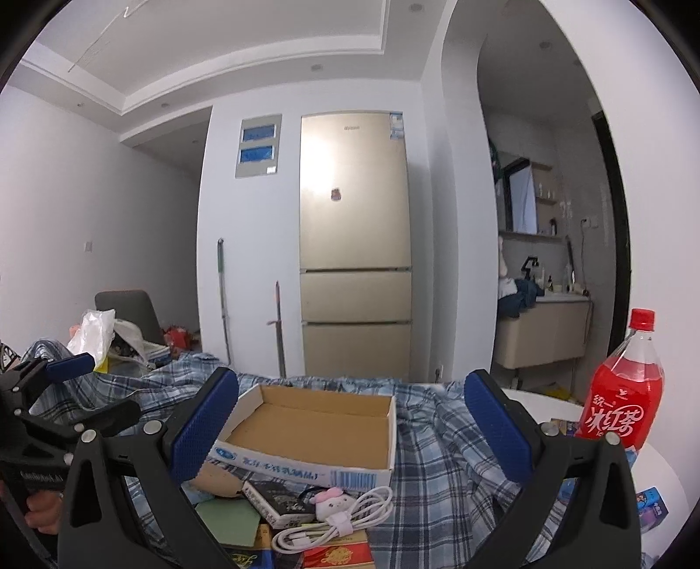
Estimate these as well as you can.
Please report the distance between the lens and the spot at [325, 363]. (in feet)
~4.2 ft
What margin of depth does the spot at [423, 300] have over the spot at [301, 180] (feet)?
~1.8 ft
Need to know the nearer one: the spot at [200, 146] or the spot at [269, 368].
The spot at [269, 368]
